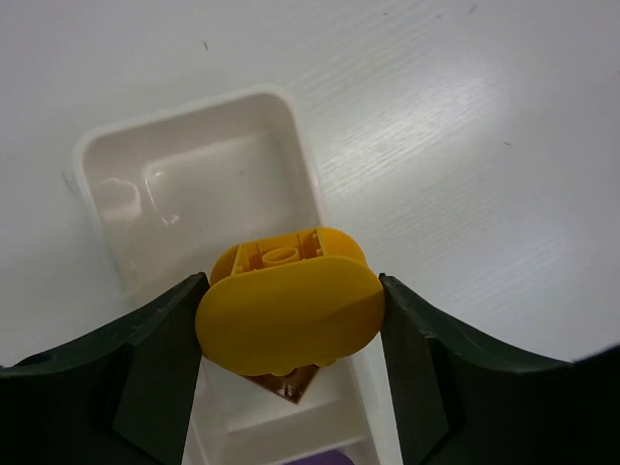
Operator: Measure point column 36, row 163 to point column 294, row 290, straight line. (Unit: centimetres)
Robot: 18.3 cm
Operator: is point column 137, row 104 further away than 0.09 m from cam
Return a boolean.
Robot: true
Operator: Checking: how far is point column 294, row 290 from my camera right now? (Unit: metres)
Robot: 0.123 m
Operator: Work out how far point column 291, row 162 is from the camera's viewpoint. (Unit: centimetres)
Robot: 22.3 cm
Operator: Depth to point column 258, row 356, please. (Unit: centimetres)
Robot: 13.0 cm
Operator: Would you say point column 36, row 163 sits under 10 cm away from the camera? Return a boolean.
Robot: false
